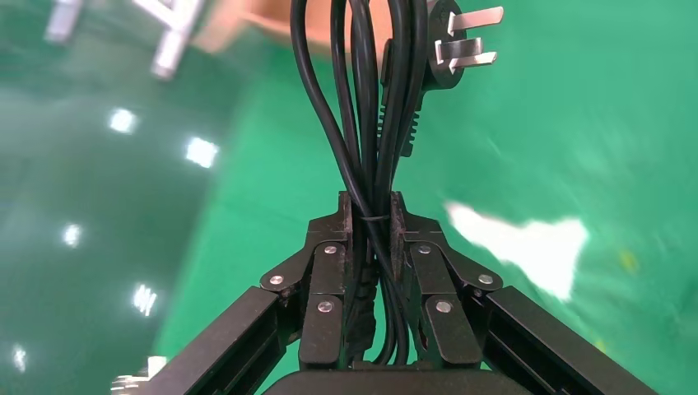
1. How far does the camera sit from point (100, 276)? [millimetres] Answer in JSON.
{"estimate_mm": 492}
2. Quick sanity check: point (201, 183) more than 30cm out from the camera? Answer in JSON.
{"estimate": true}
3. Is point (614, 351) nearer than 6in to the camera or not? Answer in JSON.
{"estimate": false}
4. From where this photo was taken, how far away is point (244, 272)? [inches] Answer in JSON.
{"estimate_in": 15.8}
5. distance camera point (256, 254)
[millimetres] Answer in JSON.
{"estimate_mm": 398}
